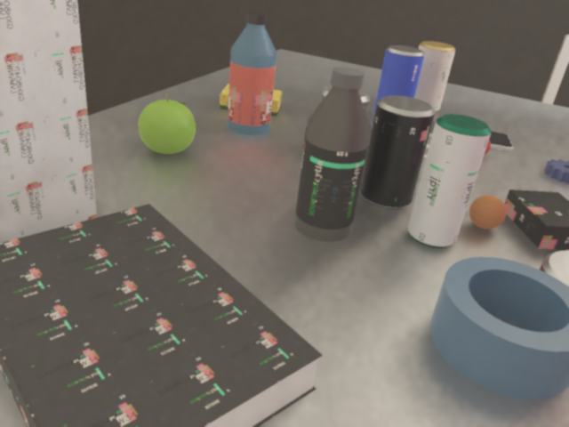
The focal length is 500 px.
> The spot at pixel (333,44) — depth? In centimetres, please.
Roughly 280.4 cm.
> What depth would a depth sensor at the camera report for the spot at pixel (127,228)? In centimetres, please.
Roughly 45.0 cm.
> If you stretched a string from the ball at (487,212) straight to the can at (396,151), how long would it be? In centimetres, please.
Roughly 12.3 cm.
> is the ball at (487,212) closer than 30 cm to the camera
Nope.
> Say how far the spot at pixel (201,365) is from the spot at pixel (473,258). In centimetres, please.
Roughly 25.4 cm.
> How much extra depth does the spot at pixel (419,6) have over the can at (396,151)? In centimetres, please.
Roughly 208.6 cm.
